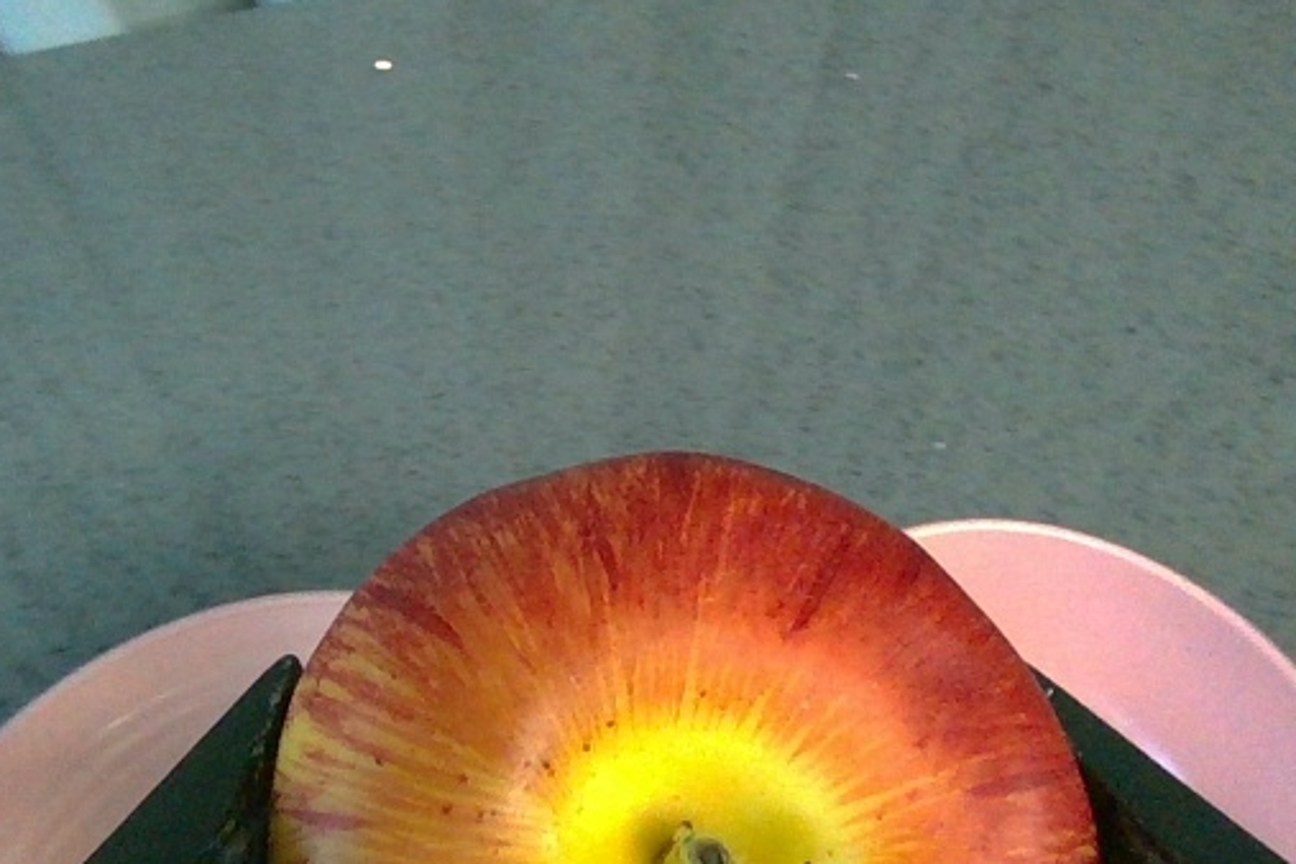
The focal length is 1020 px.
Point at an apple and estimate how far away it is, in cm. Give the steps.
Location: (665, 763)
Edges: (282, 754), (1072, 754)
Span in the image = 1072 - 282 = 790 px
Physical span ≈ 6.1 cm
Depth = focal length · physical span / span in the image = 1020 · 6.1 / 790 = 7.9 cm
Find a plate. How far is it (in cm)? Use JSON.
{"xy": [21, 844], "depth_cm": 24.0}
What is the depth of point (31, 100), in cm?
43.8
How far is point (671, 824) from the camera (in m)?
0.07
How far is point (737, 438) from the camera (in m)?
0.33
